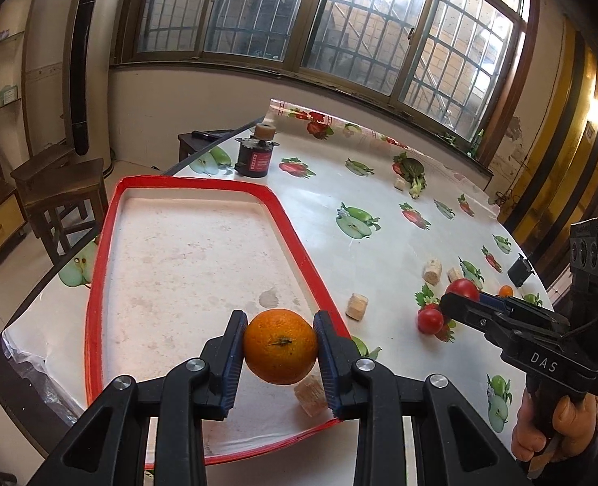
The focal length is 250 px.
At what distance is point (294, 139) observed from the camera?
2.040 feet

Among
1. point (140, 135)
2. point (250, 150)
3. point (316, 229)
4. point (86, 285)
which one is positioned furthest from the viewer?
point (140, 135)

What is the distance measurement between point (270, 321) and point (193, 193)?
0.852ft

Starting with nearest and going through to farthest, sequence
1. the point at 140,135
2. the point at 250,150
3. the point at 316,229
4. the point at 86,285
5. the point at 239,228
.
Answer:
1. the point at 86,285
2. the point at 239,228
3. the point at 316,229
4. the point at 250,150
5. the point at 140,135

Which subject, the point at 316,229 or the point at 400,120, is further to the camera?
the point at 400,120

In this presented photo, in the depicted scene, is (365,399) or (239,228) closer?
(365,399)

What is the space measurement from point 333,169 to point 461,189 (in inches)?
19.63

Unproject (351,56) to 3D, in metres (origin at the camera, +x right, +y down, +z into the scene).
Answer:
(0.350, -1.164, 1.213)

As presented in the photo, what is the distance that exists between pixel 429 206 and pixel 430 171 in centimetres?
18.2

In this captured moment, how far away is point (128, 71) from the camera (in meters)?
1.175

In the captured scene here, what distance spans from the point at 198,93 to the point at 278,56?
1.864 feet

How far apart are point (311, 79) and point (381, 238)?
126.5 centimetres

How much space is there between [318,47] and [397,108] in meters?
0.612

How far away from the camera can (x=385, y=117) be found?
1245 millimetres

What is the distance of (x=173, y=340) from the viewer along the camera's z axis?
17.1cm

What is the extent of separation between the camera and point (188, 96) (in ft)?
4.330

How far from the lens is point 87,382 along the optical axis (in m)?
0.094

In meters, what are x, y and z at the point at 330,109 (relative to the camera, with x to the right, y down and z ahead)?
(0.190, -0.765, 1.278)

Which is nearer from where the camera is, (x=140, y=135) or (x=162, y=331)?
(x=162, y=331)

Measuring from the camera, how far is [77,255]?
0.179m

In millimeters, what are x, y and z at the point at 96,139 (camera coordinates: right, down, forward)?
(-1458, -791, 1256)

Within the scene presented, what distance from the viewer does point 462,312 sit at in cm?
15.1

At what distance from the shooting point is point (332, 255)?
12.79 inches
